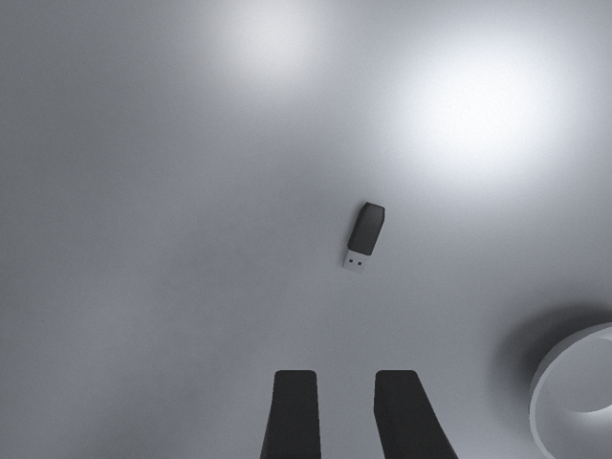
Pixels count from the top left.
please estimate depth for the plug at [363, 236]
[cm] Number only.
23
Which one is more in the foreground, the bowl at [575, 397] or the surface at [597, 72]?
surface at [597, 72]
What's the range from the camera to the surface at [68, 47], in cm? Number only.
22
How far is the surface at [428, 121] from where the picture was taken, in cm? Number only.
22
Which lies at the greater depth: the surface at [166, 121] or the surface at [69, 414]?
surface at [69, 414]
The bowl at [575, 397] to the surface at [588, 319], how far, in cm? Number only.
5
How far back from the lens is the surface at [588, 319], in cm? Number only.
25
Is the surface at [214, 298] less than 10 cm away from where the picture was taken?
no
